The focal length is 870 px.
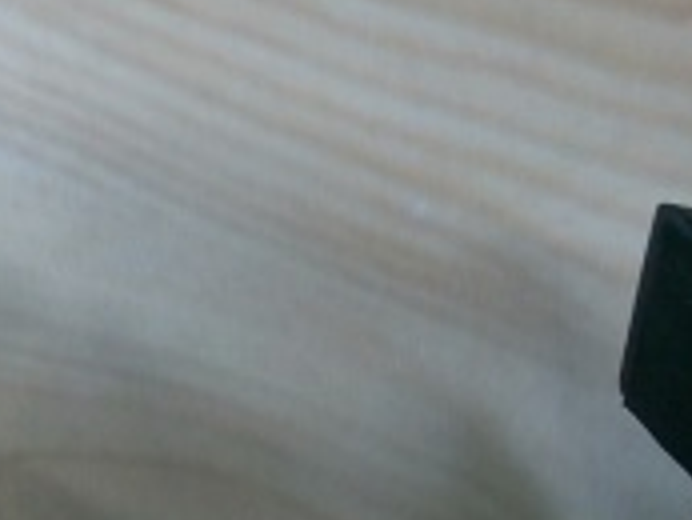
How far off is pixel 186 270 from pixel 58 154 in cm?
2.9

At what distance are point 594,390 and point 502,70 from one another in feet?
0.181

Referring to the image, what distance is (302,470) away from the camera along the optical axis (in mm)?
116

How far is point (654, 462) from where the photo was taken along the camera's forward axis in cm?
12.5

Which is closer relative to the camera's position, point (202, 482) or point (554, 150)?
point (202, 482)

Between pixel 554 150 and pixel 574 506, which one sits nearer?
pixel 574 506

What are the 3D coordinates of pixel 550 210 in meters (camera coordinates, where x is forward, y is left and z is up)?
(0.140, -0.030, 0.008)

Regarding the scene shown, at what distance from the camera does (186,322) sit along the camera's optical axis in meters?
0.123

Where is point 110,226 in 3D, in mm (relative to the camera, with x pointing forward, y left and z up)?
(127, 36, 5)

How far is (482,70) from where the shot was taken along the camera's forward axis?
0.494 feet

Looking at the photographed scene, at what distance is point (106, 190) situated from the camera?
0.426 feet

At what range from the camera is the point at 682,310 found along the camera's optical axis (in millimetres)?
93

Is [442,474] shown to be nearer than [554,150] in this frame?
Yes

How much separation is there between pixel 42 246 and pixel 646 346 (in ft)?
0.265

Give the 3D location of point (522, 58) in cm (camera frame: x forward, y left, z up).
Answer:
(15.3, -2.9, 3.4)

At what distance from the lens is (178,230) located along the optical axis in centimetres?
12.9

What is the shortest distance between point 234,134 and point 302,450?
0.167 ft

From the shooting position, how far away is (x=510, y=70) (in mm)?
151

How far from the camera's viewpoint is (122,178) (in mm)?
131

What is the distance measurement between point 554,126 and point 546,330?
1.41 inches

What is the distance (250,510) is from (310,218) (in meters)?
0.044
